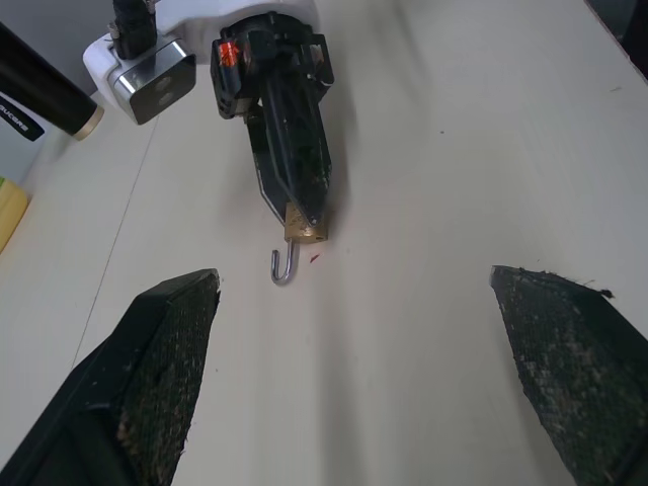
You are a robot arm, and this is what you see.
[request] How far is point (559,371) from me, looking through this camera, in millimetres? No need to be exact.
[reply] Maybe 73 mm.
[request] How far is point (466,94) from me, looking through this camera, in millimetres? No need to be exact.
[reply] Maybe 213 mm.
[request] How far is point (286,39) from me, looking through this camera, in millimetres? No need to be exact.
[reply] Maybe 189 mm.
[request] How far is point (103,271) from me, looking through this camera, in millimetres? No need to be exact.
[reply] Maybe 345 mm.
